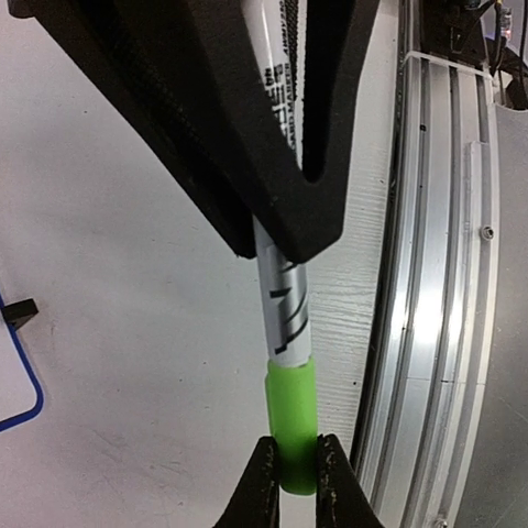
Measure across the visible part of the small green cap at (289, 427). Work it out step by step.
Actual span: about 1.1 cm
Endpoints: (270, 429), (317, 426)
Apparent span = sqrt((317 - 270)^2 + (429 - 426)^2) = 47 px
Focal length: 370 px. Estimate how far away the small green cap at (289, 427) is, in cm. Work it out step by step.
Depth = focal length * actual span / apparent span = 370 * 1.1 / 47 = 8.7 cm
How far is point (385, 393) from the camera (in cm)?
25.5
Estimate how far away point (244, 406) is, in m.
0.255
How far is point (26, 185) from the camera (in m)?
0.269
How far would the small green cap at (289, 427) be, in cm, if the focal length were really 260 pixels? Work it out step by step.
Depth = focal length * actual span / apparent span = 260 * 1.1 / 47 = 6.1 cm
